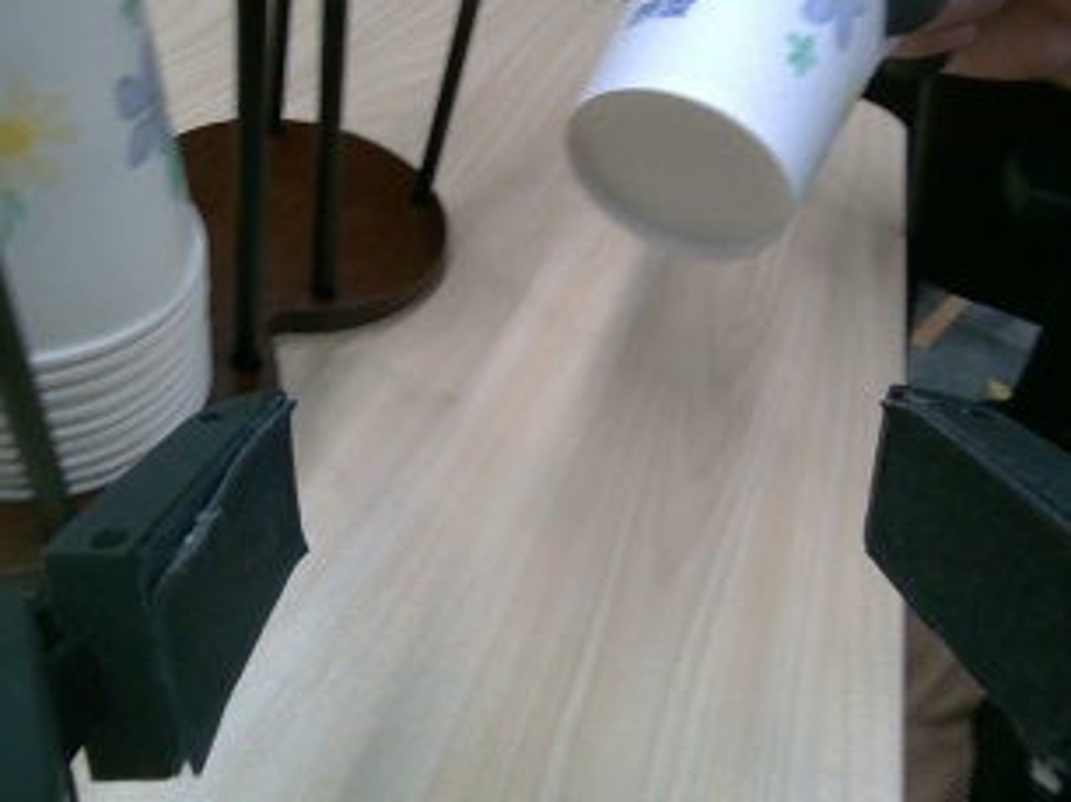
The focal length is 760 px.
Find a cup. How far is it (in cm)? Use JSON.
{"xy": [743, 50], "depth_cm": 14.7}
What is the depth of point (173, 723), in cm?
6.7
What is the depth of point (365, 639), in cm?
17.9
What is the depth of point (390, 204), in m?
0.28
